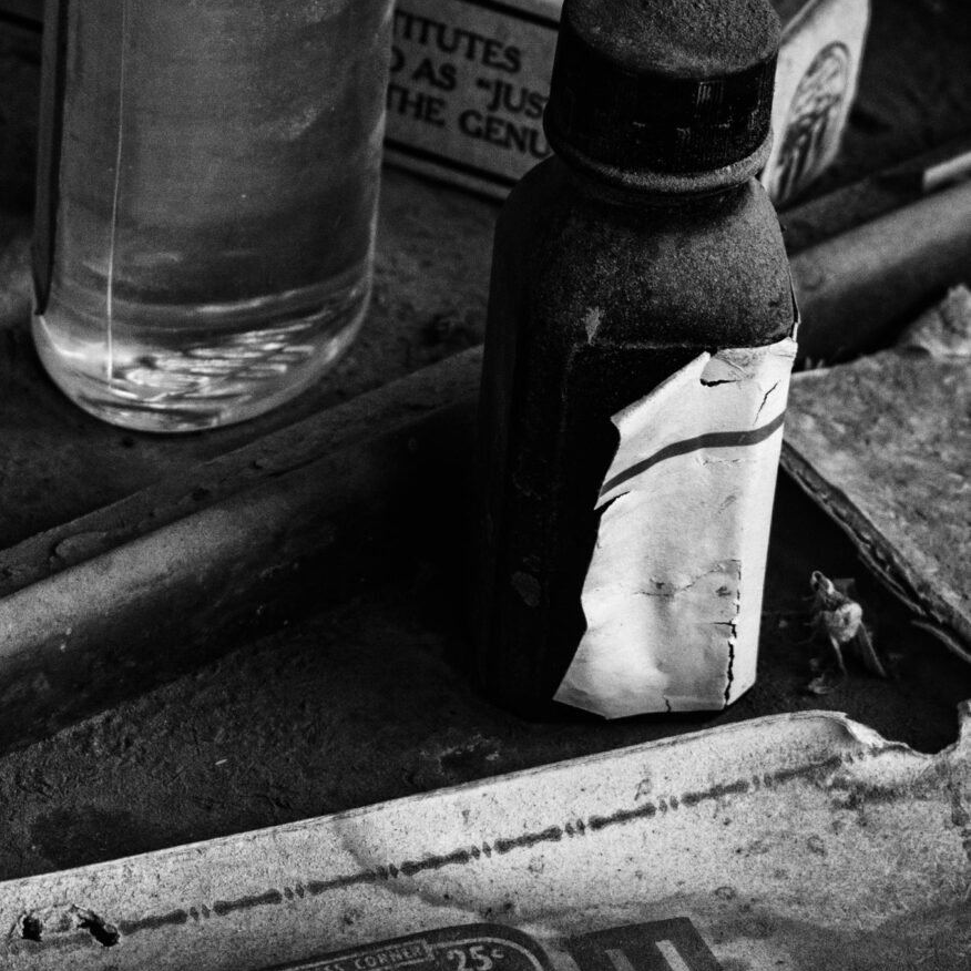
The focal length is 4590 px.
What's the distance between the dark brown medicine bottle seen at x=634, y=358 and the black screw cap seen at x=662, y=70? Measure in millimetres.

32 mm.

